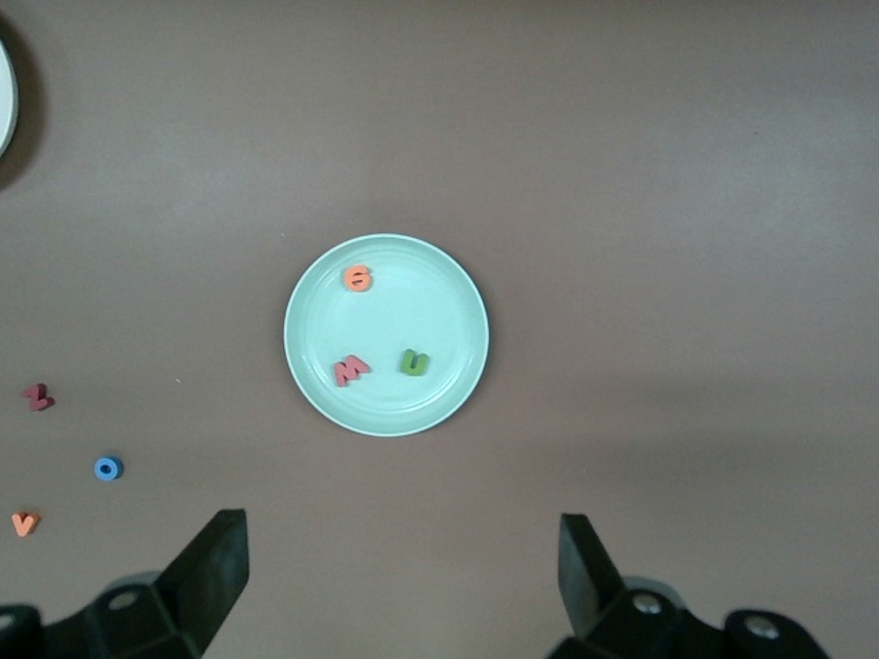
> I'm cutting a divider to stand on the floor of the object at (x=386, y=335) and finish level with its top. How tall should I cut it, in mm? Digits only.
19
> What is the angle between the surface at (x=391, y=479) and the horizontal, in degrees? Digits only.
0
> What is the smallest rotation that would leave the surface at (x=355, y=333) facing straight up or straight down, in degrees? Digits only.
2
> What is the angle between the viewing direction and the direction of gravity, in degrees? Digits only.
7
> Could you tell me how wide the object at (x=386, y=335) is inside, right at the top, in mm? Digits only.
187
